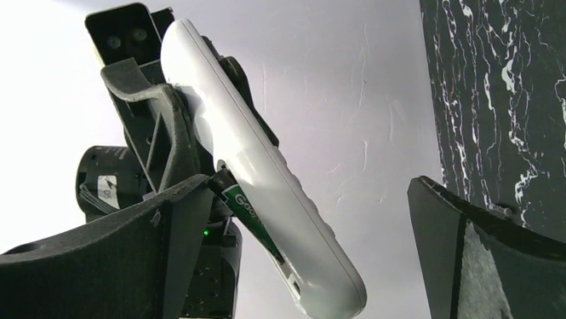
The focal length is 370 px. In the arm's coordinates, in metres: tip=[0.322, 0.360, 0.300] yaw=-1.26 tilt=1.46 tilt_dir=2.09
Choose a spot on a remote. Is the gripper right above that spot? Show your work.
Remote: at (247, 178)
Where the gripper would land: (308, 183)
Gap right in the image ≈ 0.002 m
Gap up in the image ≈ 0.015 m
Image right, in the arm's axes = (cos(yaw), sin(yaw)) = (cos(-1.26), sin(-1.26)) = (0.306, -0.952)
Image up, in the arm's axes = (-sin(yaw), cos(yaw)) = (0.952, 0.306)
Move = gap right × image right + gap up × image up = 0.002 × (0.306, -0.952) + 0.015 × (0.952, 0.306) = (0.015, 0.003) m
Target = tip + move = (0.322, 0.360) + (0.015, 0.003) = (0.337, 0.363) m
Length of the move = √(0.015² + 0.003²) = 0.015 m
Lined up (within 0.02 m)? 0.015 < 0.02, so yes
